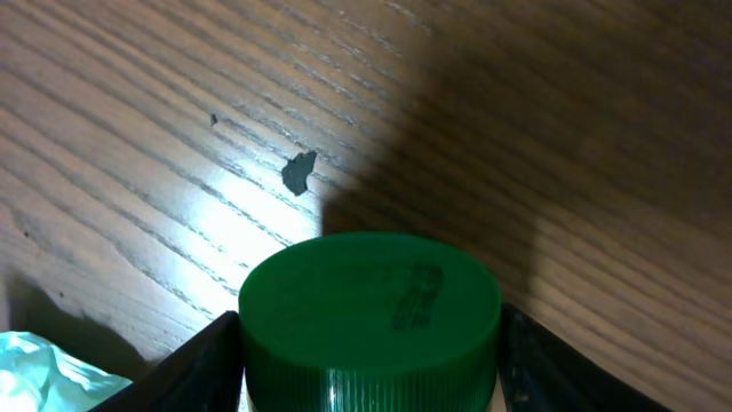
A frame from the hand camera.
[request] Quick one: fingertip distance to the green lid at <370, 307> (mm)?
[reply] approx. 18mm
